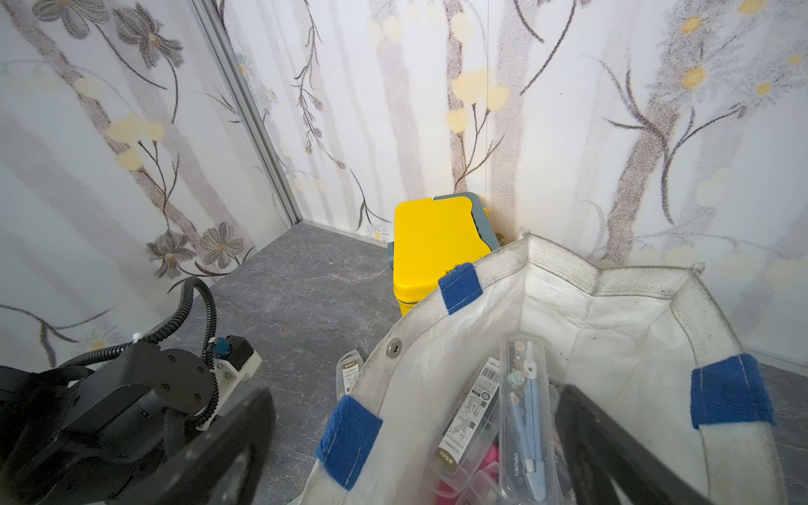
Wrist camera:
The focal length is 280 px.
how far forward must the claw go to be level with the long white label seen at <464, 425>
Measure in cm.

about 11.8 centimetres

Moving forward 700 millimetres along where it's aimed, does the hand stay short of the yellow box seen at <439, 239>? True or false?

false

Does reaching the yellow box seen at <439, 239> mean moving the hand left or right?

right

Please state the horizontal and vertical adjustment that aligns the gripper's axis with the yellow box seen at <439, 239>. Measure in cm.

right by 4.4 centimetres; down by 10.5 centimetres

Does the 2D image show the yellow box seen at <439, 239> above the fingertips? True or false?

true

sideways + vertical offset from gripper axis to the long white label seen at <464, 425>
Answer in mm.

right by 53 millimetres; down by 190 millimetres

